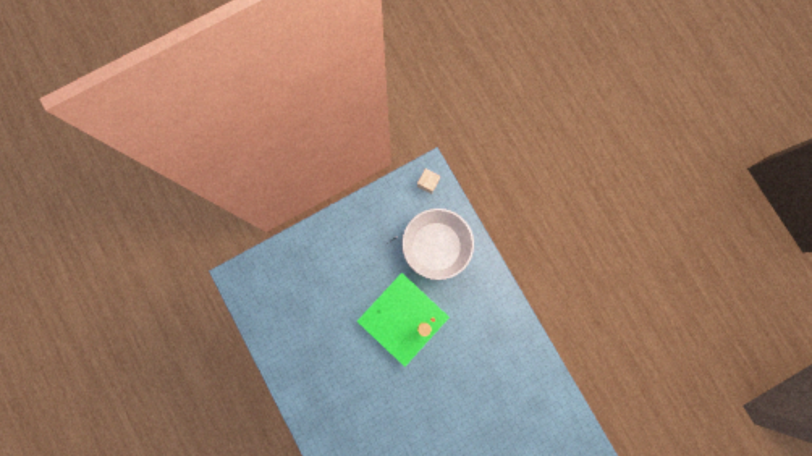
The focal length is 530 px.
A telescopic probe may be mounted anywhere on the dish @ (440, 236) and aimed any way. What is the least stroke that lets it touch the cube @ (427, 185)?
4cm

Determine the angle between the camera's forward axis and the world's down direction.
8 deg

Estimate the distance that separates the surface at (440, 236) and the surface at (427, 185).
11cm

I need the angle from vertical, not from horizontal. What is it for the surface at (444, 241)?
90 deg

